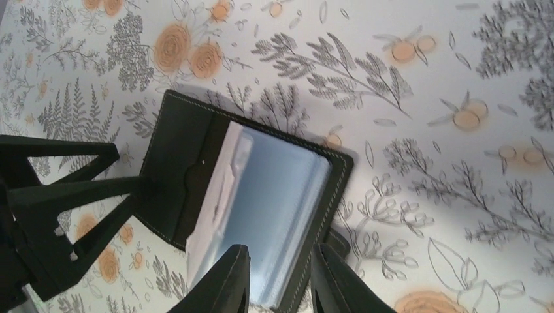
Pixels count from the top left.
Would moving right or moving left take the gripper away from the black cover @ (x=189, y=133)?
right

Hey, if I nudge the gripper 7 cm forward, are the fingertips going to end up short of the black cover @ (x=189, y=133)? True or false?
true

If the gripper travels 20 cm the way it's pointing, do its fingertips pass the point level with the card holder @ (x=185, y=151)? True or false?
true

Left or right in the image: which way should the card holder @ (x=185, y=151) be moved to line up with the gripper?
right

